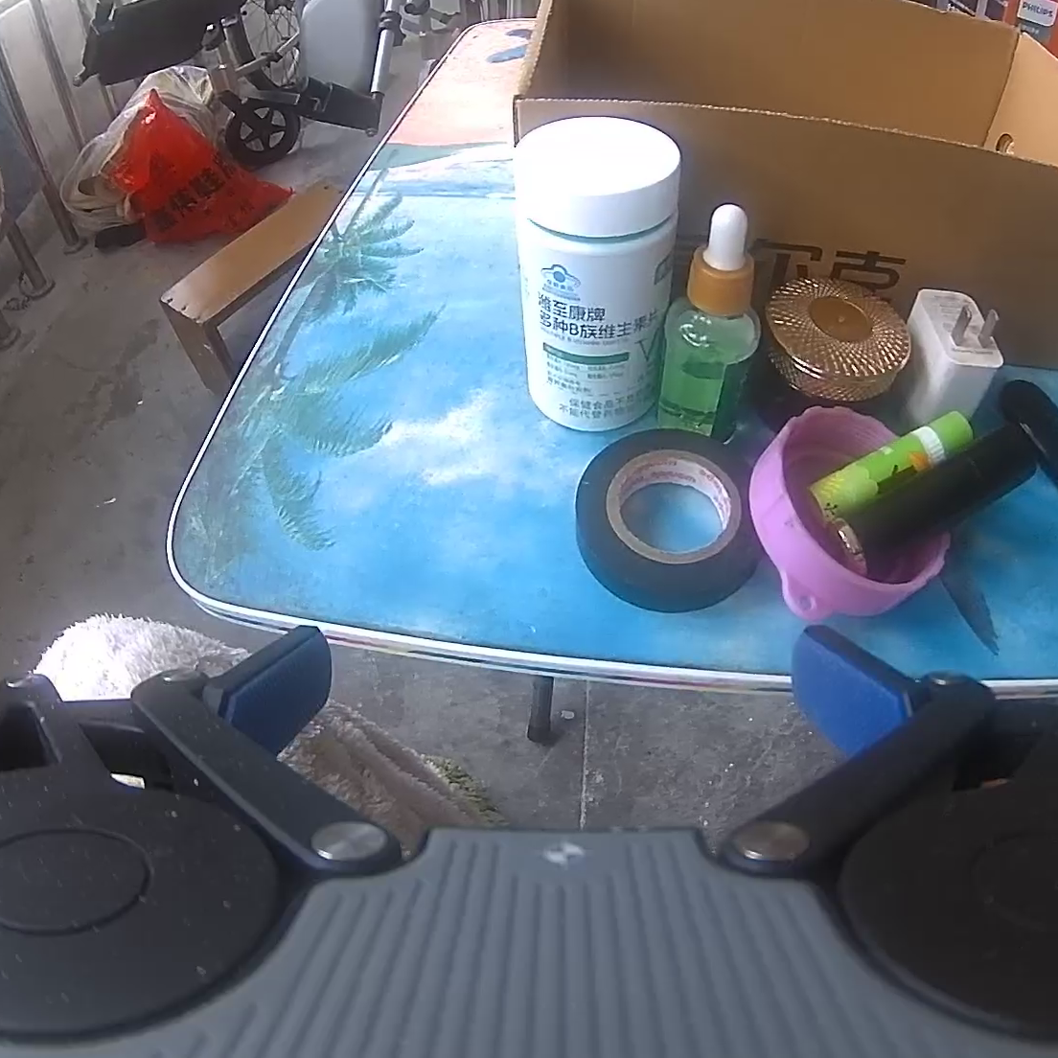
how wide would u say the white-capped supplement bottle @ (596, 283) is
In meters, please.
That'd be about 0.051 meters.
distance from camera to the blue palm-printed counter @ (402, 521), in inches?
That's 10.2 inches.
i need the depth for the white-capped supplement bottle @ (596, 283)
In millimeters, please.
Depth: 220 millimeters.
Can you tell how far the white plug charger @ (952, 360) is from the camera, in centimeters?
I'd estimate 23.8 centimeters.
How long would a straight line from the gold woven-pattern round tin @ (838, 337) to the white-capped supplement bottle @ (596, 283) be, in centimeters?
9.5 centimeters
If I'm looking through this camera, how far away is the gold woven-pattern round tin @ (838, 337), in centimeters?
Roughly 24.7 centimeters.
